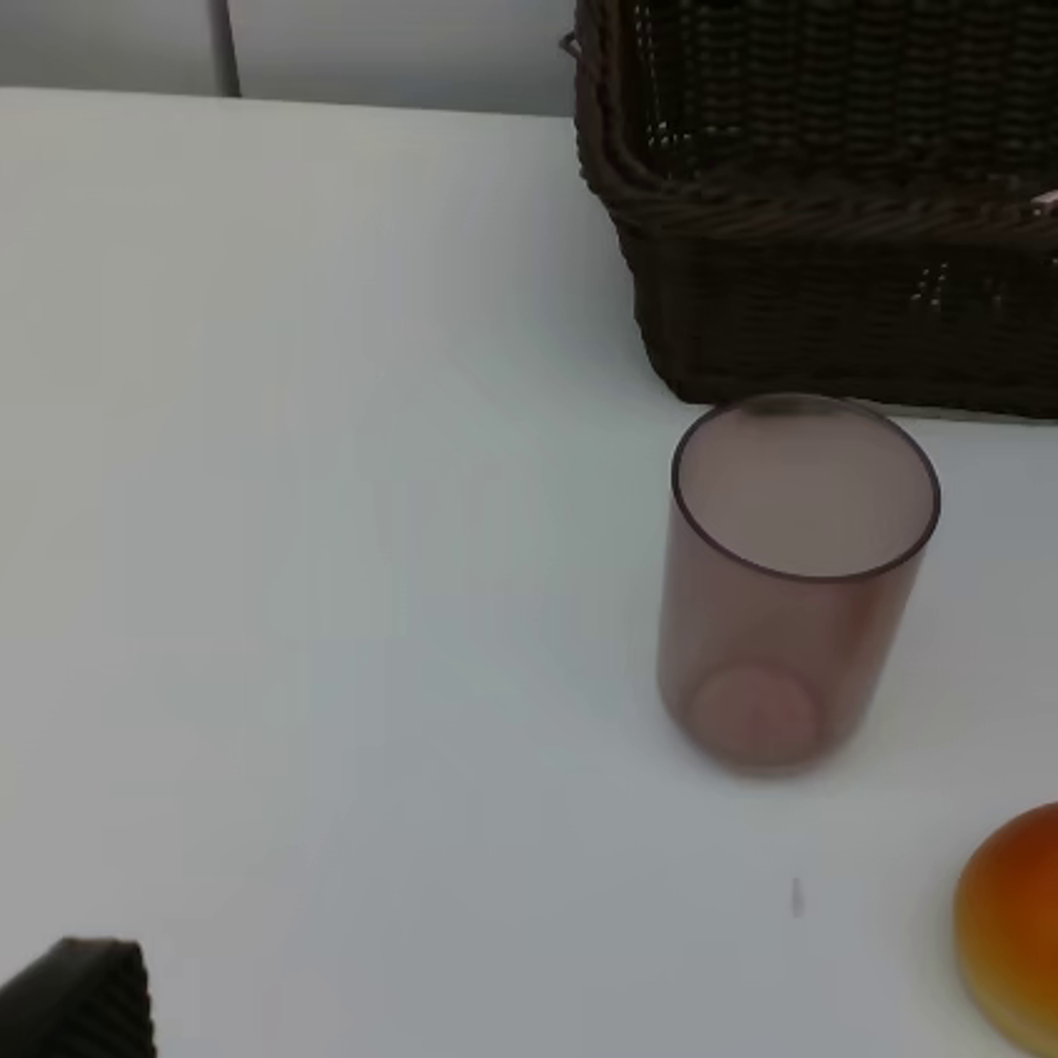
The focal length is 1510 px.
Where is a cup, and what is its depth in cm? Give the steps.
Location: (807, 500)
Edges: (785, 770), (812, 397)
Apparent span = sqrt((812 - 785)**2 + (770 - 397)**2) = 374 px
Real span ~ 10.9 cm
Depth = focal length * real span / apparent span = 1510 * 10.9 / 374 = 44.0 cm
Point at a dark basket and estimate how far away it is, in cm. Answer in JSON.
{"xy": [817, 173], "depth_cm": 65.0}
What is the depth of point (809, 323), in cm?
51.3
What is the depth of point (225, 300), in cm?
59.1
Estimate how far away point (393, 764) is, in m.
0.455
